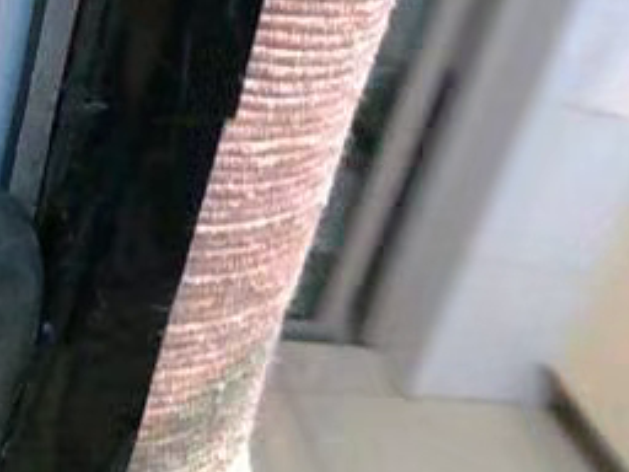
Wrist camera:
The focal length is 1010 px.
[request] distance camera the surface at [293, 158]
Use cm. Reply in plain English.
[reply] The camera is separated from the surface at [293, 158] by 10.6 cm.
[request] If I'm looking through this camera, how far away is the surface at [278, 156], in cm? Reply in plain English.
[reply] From the viewpoint of this photo, the surface at [278, 156] is 10.5 cm away.
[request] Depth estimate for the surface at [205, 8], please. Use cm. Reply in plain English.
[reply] In this image, the depth of the surface at [205, 8] is roughly 8.1 cm.
